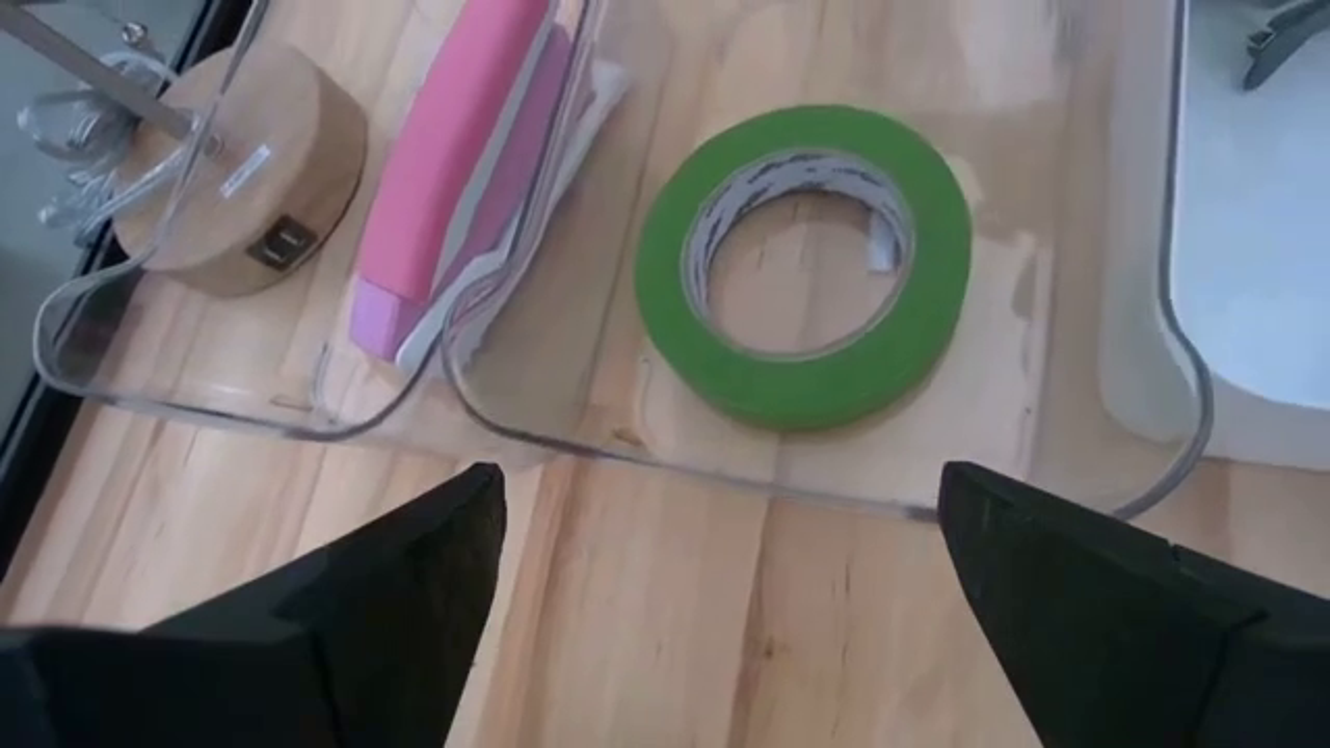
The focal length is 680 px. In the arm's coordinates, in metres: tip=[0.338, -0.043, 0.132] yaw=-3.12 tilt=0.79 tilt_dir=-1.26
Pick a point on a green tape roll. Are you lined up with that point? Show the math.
Green tape roll: pixel (805, 148)
Where the gripper would land if lowered vertically: (807, 582)
Gap right in the image ≈ 0.014 m
Gap up in the image ≈ 0.151 m
Image right, in the arm's axes = (cos(yaw), sin(yaw)) = (cos(-3.12), sin(-3.12)) = (-1.000, -0.022)
Image up, in the arm's axes = (-sin(yaw), cos(yaw)) = (0.022, -1.000)
Move = gap right * image right + gap up * image up = 0.014 * (-1.000, -0.022) + 0.151 * (0.022, -1.000) = (-0.011, -0.151) m
New position = tip + move = (0.338, -0.043) + (-0.011, -0.151) = (0.327, -0.194) m
Length of the move = sqrt((-0.011)^2 + (-0.151)^2) = 0.151 m
Lined up (within 0.02 m)? 0.151 >= 0.02, so no
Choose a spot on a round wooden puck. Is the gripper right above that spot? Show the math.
Round wooden puck: pixel (271, 190)
Where the gripper would land if lowered vertically: (807, 582)
Gap right in the image ≈ -0.247 m
Gap up in the image ≈ 0.192 m
Image right, in the arm's axes = (cos(yaw), sin(yaw)) = (cos(-3.12), sin(-3.12)) = (-1.000, -0.022)
Image up, in the arm's axes = (-sin(yaw), cos(yaw)) = (0.022, -1.000)
Move = gap right * image right + gap up * image up = -0.247 * (-1.000, -0.022) + 0.192 * (0.022, -1.000) = (0.251, -0.187) m
New position = tip + move = (0.338, -0.043) + (0.251, -0.187) = (0.589, -0.230) m
Length of the move = sqrt(0.251^2 + (-0.187)^2) = 0.313 m
Lined up (within 0.02 m)? 0.313 >= 0.02, so no
